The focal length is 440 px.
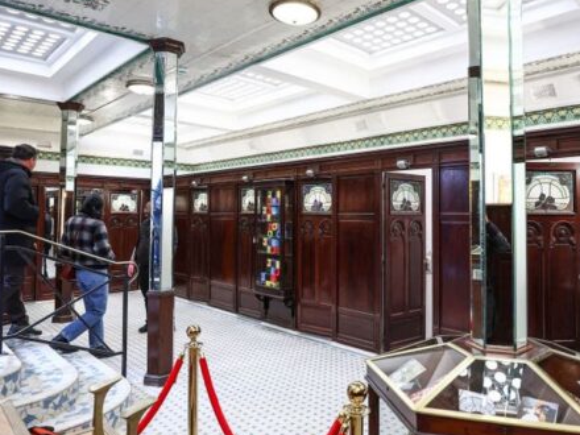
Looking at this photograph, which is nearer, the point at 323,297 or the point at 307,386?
the point at 307,386

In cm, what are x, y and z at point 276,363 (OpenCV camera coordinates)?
(-13, 167, 502)

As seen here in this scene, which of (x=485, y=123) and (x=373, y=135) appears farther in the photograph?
(x=373, y=135)

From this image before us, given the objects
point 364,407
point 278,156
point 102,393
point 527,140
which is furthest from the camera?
point 278,156

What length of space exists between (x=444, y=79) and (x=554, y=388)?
378 cm

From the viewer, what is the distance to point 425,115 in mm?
5179

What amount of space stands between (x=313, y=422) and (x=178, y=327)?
3.76m

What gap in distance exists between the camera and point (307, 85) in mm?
4977

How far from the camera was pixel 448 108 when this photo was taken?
4.90m

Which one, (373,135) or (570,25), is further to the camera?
(373,135)

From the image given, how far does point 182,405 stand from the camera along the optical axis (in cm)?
385

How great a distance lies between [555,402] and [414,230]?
4599 mm

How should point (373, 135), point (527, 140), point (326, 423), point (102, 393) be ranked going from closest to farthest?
point (102, 393) → point (326, 423) → point (527, 140) → point (373, 135)

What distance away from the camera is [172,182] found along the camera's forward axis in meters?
4.29

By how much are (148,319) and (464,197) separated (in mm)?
3516

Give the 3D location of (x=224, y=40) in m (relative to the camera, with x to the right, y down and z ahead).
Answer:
(-0.55, -1.59, 4.19)

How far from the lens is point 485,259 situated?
162 centimetres

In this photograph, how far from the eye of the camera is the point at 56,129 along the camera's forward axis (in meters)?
8.47

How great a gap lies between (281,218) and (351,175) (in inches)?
55.4

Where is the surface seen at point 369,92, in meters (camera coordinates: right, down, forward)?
(0.97, -1.46, 5.20)

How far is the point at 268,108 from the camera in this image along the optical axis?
6916 millimetres

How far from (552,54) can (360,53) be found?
2019mm

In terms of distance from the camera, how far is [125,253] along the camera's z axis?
382 inches
